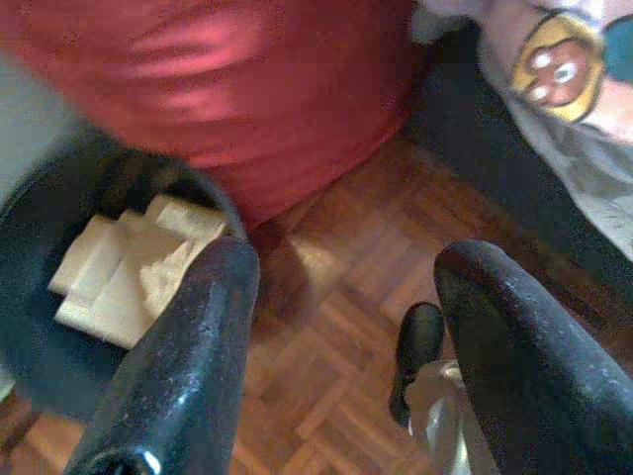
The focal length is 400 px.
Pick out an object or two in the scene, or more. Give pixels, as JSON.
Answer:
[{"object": "dark bin", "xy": [58, 227]}]

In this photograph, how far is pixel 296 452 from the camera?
63.3 centimetres

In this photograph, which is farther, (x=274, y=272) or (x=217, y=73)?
(x=274, y=272)

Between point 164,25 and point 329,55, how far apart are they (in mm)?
179

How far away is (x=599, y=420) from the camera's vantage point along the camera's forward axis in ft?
0.175

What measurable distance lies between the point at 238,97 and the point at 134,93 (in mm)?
88

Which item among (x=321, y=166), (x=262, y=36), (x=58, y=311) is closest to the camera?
(x=262, y=36)

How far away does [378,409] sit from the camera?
25.09 inches

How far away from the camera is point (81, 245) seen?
495 millimetres

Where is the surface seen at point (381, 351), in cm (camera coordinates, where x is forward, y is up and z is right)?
(64.9, -18.6, 10.7)

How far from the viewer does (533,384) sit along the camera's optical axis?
0.063 m

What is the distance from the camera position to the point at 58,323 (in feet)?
1.602

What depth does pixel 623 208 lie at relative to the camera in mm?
430

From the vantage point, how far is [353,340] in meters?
0.654

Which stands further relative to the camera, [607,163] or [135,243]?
[135,243]

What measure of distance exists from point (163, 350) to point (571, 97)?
358 mm

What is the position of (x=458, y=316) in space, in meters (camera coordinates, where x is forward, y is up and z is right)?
(0.092, -0.018, 0.033)

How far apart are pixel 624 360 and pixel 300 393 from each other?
0.526 meters
